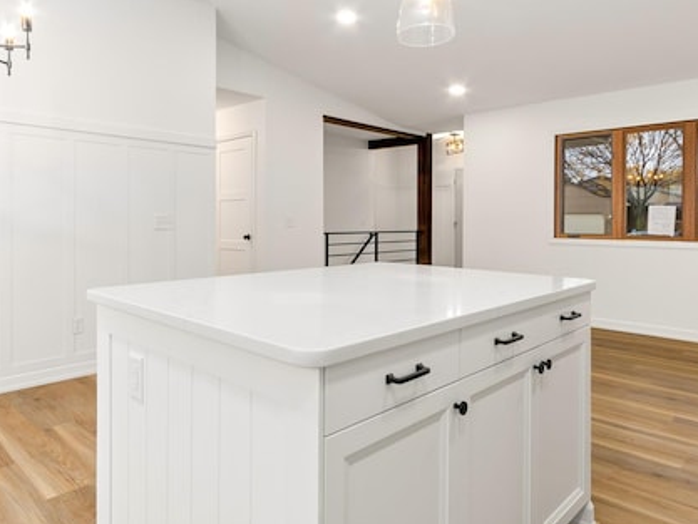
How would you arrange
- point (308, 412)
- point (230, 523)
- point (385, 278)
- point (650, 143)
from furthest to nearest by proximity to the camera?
point (650, 143) > point (385, 278) > point (230, 523) > point (308, 412)

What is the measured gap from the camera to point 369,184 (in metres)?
8.89

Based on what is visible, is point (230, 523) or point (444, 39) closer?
point (230, 523)

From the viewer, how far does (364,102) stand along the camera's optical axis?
20.6 feet

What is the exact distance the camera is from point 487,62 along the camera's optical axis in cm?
490

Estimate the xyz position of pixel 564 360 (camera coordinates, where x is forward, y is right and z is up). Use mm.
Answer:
(1848, 732, -334)

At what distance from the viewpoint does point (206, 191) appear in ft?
14.1

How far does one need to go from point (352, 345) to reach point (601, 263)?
5.26 metres

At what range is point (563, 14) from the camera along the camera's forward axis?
157 inches

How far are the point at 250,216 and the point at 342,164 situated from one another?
325 centimetres

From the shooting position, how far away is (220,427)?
1.12 metres

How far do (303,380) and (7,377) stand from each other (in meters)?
3.28

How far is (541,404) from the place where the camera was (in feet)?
5.55

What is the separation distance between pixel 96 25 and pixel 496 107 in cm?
435

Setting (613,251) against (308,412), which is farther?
(613,251)

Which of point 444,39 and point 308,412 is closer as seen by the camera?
point 308,412

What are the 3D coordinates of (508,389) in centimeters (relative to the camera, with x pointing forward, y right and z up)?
(152, 45, -36)

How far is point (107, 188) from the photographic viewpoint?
3.72m

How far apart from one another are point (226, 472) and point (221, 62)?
4638mm

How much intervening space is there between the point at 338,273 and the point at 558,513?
3.62 ft

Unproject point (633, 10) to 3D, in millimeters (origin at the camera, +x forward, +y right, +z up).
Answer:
(3835, 2069, 1842)

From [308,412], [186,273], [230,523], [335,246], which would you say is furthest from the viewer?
[335,246]

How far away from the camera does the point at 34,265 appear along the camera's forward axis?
11.2 feet
